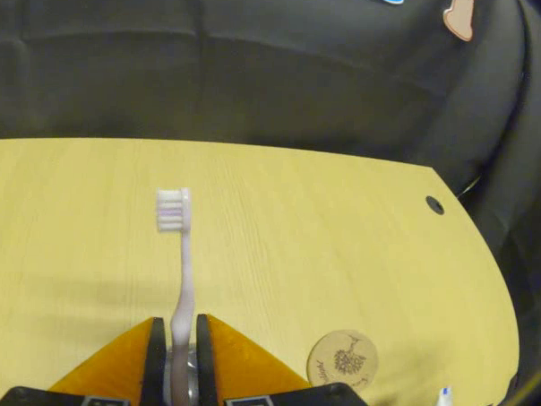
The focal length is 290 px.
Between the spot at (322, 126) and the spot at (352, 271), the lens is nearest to the spot at (352, 271).
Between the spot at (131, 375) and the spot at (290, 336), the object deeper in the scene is the spot at (290, 336).
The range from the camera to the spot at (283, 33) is 0.42 m.
